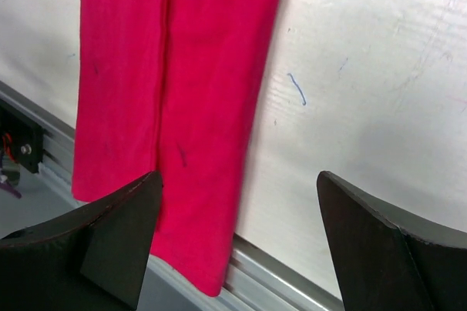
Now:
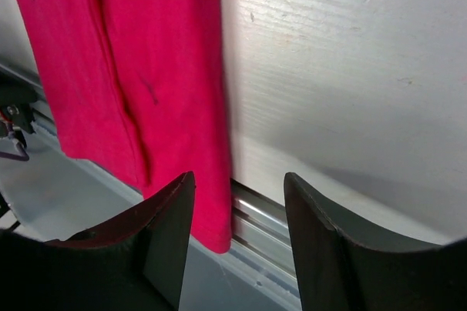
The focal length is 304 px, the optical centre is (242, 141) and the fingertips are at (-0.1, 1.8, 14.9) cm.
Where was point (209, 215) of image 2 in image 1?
[210, 261]
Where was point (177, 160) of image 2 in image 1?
[189, 212]
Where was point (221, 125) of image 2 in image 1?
[236, 190]
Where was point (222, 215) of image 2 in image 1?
[221, 262]
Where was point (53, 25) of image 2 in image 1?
[107, 94]
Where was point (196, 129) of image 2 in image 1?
[216, 190]
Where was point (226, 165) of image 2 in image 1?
[232, 220]
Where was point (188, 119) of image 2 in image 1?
[211, 182]
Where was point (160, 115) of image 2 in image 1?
[185, 176]
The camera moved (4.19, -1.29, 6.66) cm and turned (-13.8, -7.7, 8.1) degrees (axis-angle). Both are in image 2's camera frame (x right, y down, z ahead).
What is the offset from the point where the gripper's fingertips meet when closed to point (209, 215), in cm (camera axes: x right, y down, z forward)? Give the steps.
Same point in image 1: (210, 261)
Lens distortion: small
Without the rotation = (210, 261) rotated by (13.8, 7.7, -8.1) degrees = (263, 183)
Disparity in x = 263 - 209 = 54 px
Pixels from centre = 263 - 242 = 21 px
Depth = (focal length × move right - pixels from centre × move ahead) / disparity = (304 × 4.19 - 21 × 6.66) / 54 = (1273.76 - 139.86) / 54 = 1133.9 / 54 = 21.0 cm
Right of the camera = (x - centre x) × depth / focal length = (209 - 242) × 21.0 / 304 = -2.3 cm
Down from the camera = (y - centre y) × depth / focal length = (215 - 141) × 21.0 / 304 = 5.1 cm
Offset = (right, down, depth) - fingertips = (-2.3, 5.1, 21.0) - (-0.1, 1.8, 14.9) = (-2.2, 3.3, 6.1) cm
Between the fingers? no
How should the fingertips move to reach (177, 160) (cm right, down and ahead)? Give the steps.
Same point in image 1: (189, 212)
Lens distortion: small
Without the rotation = (189, 212) rotated by (13.8, 7.7, -8.1) degrees = (236, 141)
Disparity in x = 236 - 177 = 59 px
Pixels from centre = 236 - 242 = -6 px
Depth = (focal length × move right - pixels from centre × move ahead) / disparity = (304 × 4.19 - (-6) × 6.66) / 59 = (1273.76 - (-39.96)) / 59 = 1313.72 / 59 = 22.3 cm
Right of the camera = (x - centre x) × depth / focal length = (177 - 242) × 22.3 / 304 = -4.8 cm
Down from the camera = (y - centre y) × depth / focal length = (160 - 141) × 22.3 / 304 = 1.4 cm
Offset = (right, down, depth) - fingertips = (-4.8, 1.4, 22.3) - (-0.1, 1.8, 14.9) = (-4.7, -0.4, 7.4) cm
Between the fingers? no
